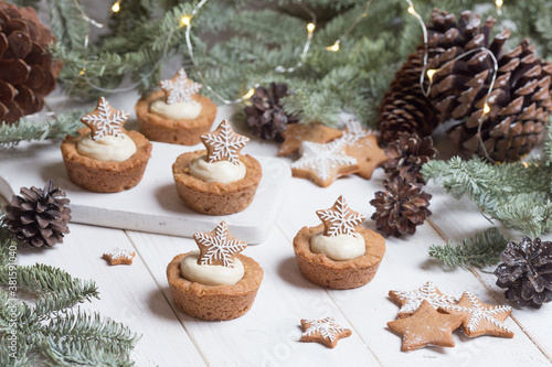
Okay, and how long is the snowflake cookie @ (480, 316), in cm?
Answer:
5.4
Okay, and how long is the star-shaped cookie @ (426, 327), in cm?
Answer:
5.1
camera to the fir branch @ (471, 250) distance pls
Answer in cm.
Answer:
84.0
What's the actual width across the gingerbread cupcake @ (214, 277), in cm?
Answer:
6.6
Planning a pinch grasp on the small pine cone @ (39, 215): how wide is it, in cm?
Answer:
4.9
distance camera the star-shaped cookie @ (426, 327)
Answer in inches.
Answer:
29.9
